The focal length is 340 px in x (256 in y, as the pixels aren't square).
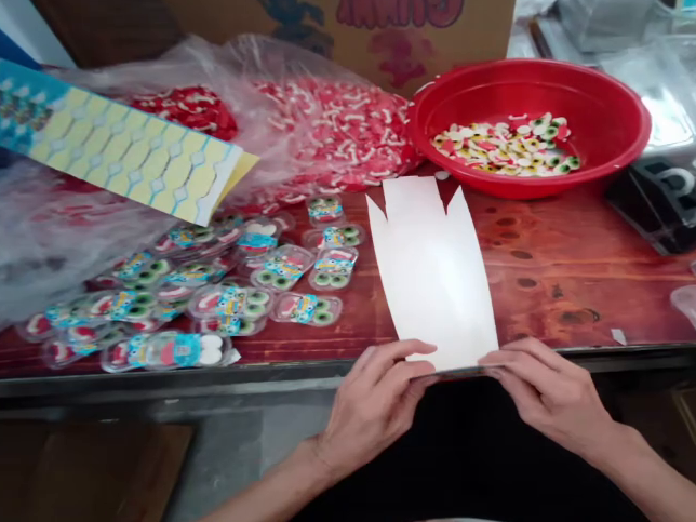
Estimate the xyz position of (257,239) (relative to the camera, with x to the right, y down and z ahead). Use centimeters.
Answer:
(-10.1, -3.1, 45.5)

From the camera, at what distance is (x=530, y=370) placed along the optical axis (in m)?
0.221

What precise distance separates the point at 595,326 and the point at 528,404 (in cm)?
17.7

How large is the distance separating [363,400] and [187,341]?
22.3 centimetres

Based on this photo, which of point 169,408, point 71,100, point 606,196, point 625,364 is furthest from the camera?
point 169,408

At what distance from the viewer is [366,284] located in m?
0.414

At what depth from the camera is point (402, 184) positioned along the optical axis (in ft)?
1.663

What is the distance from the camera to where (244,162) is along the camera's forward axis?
40.9 cm

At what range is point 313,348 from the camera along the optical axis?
0.381 m

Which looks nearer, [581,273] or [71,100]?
[581,273]

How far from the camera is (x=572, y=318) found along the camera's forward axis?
33.2 cm

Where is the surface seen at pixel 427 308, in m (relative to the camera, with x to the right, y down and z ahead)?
(0.089, 0.070, 0.371)

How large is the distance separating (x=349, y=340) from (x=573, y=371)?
0.231 metres

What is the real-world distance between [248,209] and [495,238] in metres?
0.326

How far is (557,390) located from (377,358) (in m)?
0.140

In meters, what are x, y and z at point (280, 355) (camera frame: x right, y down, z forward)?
(-0.070, 0.136, 0.386)

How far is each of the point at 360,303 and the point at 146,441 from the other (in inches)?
36.53

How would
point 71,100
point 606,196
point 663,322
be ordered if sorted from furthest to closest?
point 71,100
point 606,196
point 663,322

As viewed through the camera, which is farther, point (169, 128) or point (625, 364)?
point (625, 364)

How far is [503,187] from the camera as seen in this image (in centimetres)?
40.0

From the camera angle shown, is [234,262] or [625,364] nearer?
[234,262]

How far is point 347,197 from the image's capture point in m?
0.518

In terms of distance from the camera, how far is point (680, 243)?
32.7 centimetres
